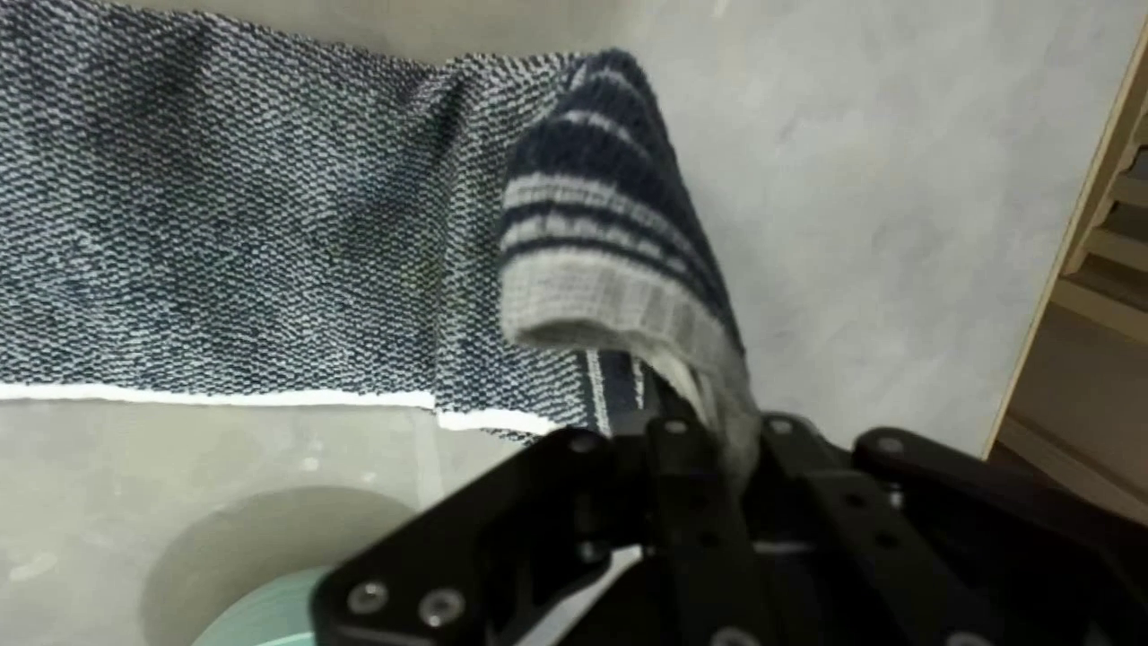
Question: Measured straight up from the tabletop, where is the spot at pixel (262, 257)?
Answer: ~0.016 m.

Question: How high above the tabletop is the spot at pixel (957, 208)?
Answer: ~0.000 m.

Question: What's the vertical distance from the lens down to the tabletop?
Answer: ~0.277 m.

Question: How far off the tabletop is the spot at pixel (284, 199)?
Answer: ~0.015 m.

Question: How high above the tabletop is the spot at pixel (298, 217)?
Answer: ~0.016 m.

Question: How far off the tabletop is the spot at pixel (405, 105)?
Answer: ~0.015 m.

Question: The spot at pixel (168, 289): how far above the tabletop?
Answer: ~0.015 m.

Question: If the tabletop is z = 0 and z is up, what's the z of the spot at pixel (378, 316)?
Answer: ~0.021 m.

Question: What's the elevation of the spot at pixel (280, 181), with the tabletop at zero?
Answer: ~0.015 m.

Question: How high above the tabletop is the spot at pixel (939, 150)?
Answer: ~0.000 m.

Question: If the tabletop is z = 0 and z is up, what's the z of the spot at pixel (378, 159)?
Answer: ~0.017 m.

